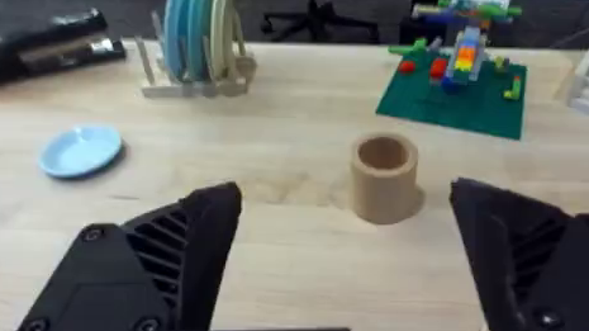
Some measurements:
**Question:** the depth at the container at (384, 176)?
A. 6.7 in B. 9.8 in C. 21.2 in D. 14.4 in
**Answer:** D

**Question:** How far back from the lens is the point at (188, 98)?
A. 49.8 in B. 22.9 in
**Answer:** B

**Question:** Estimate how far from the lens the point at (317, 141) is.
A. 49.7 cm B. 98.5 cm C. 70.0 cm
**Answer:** A

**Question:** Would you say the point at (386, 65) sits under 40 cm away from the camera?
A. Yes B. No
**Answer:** B

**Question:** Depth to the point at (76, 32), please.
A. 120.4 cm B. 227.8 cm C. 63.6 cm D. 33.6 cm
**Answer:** C

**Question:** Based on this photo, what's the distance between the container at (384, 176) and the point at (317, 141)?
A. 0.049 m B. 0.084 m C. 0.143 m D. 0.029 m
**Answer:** C

